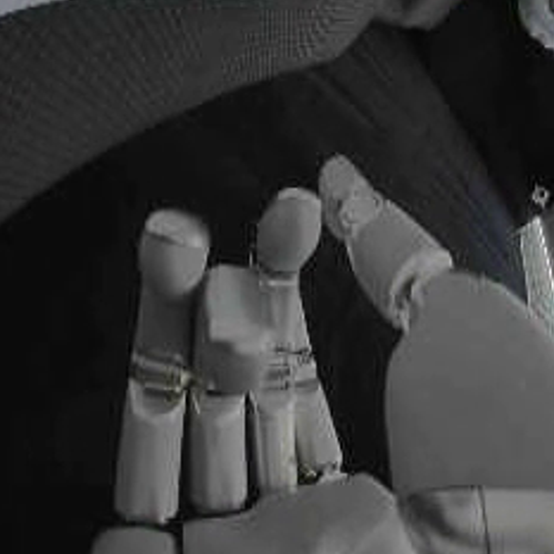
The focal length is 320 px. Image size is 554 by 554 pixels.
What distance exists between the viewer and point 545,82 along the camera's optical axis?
1.90 metres

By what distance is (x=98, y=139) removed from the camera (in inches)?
10.48

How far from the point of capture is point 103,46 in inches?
7.59

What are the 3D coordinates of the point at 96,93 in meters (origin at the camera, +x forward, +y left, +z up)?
(0.222, 0.146, 0.113)

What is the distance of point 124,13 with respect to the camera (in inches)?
7.32

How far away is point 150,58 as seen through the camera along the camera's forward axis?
0.25 meters

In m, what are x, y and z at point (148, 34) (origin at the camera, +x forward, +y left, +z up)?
(0.222, 0.108, 0.151)

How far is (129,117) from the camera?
0.29 m

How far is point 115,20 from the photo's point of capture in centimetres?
18.4

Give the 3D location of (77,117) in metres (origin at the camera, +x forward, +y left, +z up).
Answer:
(0.222, 0.162, 0.099)

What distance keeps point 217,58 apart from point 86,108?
0.17 meters

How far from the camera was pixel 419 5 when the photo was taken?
1280mm

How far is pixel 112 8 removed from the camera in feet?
0.57
